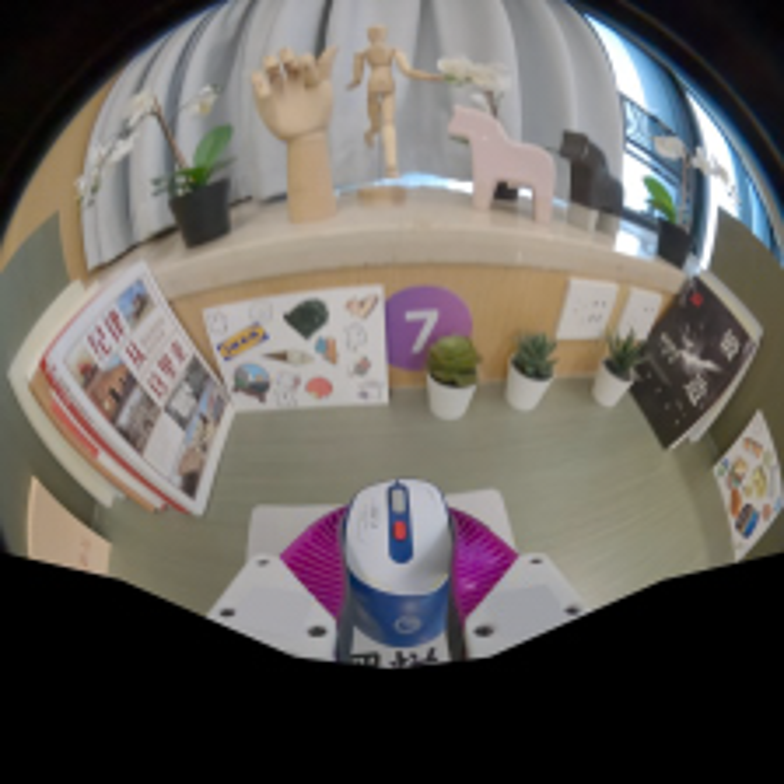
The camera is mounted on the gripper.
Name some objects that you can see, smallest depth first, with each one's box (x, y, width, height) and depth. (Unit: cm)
pink horse figurine: [448, 105, 108, 119]; 27.1 cm
black horse figurine: [560, 130, 63, 104]; 27.2 cm
small potted succulent: [427, 336, 53, 84]; 31.6 cm
white wall socket: [556, 280, 64, 60]; 31.8 cm
white wall socket: [616, 287, 46, 53]; 32.6 cm
purple round sign: [385, 287, 87, 84]; 33.0 cm
small potted succulent: [508, 332, 48, 78]; 33.6 cm
sticker sheet: [203, 287, 185, 126]; 33.8 cm
small potted succulent: [592, 329, 56, 77]; 35.2 cm

